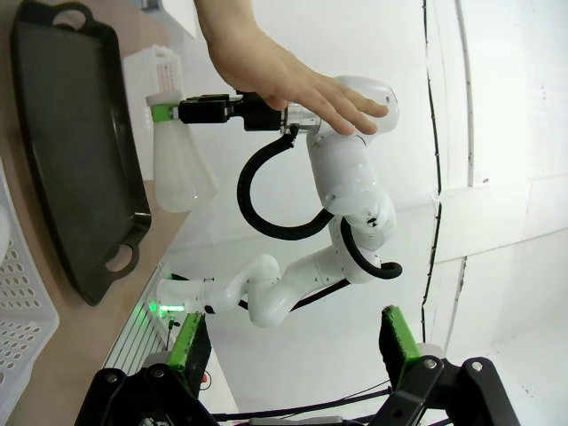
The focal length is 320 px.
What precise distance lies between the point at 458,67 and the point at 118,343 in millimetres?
2029

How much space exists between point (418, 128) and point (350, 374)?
6.482ft

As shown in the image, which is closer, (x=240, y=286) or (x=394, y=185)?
(x=240, y=286)

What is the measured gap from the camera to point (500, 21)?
4.574ft

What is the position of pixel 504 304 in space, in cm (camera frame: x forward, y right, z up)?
(230.0, 194.7, -77.3)

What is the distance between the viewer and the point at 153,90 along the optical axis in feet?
1.87

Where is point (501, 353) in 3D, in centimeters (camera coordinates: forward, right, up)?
(243.1, 212.8, -133.2)

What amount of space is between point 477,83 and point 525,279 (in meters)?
1.76

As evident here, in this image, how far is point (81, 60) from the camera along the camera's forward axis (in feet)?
1.28

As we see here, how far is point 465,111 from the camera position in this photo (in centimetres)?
163.8

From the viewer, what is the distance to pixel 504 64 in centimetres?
150.9

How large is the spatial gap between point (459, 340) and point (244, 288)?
236.1 centimetres

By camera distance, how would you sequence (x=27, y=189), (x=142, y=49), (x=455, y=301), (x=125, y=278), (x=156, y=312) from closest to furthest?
(x=27, y=189), (x=125, y=278), (x=142, y=49), (x=156, y=312), (x=455, y=301)

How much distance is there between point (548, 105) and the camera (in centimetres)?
160.4

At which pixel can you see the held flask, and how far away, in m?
[178, 163], 0.432 m

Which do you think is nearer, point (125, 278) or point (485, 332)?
point (125, 278)

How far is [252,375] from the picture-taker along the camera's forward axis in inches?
93.46

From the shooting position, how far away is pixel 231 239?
78.67 inches
